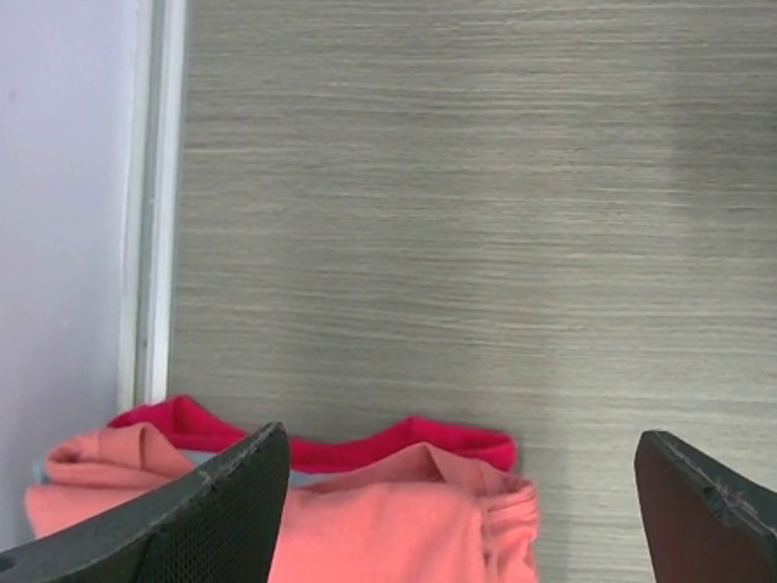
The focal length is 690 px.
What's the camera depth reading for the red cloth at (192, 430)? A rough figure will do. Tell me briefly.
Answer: It's 39 centimetres away.
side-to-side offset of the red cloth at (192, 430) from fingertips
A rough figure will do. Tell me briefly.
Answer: Just about 16 centimetres to the left.
